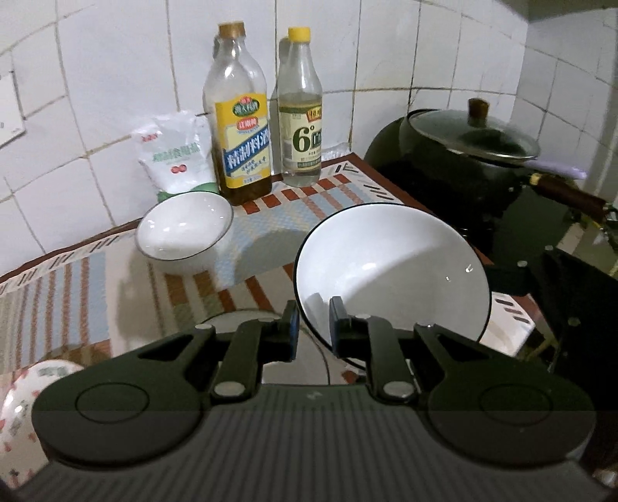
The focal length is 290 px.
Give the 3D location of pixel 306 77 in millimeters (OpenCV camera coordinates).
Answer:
(-8, -226, 361)

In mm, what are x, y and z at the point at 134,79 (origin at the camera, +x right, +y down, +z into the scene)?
(-234, -209, 283)

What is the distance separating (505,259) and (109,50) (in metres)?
0.678

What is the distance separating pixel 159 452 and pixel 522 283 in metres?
0.232

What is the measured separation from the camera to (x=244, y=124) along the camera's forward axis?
1.150 ft

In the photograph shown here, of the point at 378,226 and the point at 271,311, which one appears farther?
the point at 271,311

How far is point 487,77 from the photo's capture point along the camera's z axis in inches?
24.62

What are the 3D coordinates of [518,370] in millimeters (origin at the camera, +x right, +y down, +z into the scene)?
(55, 36, 56)

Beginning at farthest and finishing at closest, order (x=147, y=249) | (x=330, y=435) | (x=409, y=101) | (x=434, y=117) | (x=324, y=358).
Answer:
(x=409, y=101), (x=434, y=117), (x=147, y=249), (x=324, y=358), (x=330, y=435)

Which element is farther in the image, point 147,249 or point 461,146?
point 461,146

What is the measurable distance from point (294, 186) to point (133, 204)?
267mm

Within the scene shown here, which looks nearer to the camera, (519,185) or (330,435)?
(330,435)

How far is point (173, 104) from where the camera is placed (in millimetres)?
338

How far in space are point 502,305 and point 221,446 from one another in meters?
0.358

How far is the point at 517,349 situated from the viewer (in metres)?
0.250

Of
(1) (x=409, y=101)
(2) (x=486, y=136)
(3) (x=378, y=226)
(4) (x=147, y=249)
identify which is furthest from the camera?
(1) (x=409, y=101)

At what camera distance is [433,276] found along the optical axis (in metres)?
0.191

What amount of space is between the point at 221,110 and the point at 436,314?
32.4cm

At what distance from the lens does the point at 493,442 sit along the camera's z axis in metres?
0.037

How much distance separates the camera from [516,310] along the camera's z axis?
284 mm

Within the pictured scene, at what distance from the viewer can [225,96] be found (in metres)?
0.320

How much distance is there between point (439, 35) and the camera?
46.7 cm

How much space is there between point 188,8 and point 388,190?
0.416m
